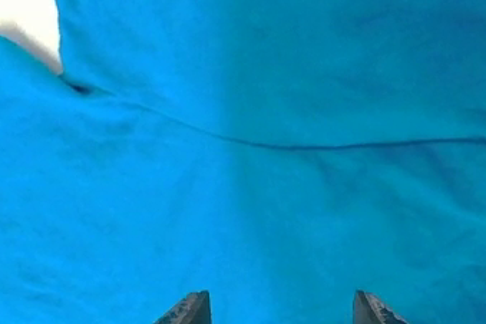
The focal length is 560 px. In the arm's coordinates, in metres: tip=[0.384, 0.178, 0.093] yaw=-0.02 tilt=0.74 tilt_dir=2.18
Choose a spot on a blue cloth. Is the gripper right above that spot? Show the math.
Blue cloth: pixel (321, 98)
Spot straight below the gripper: (367, 234)
Gap right in the image ~ -0.017 m
Gap up in the image ~ 0.049 m
Image right, in the arm's axes = (cos(yaw), sin(yaw)) = (cos(-0.02), sin(-0.02)) = (1.000, -0.020)
Image up, in the arm's axes = (-sin(yaw), cos(yaw)) = (0.020, 1.000)
Move = gap right * image right + gap up * image up = -0.017 * (1.000, -0.020) + 0.049 * (0.020, 1.000) = (-0.016, 0.049) m
New position = tip + move = (0.384, 0.178) + (-0.016, 0.049) = (0.368, 0.227) m
Distance to move = sqrt((-0.016)**2 + 0.049**2) = 0.052 m
Lined up (within 0.02 m)? 0.052 >= 0.02, so no
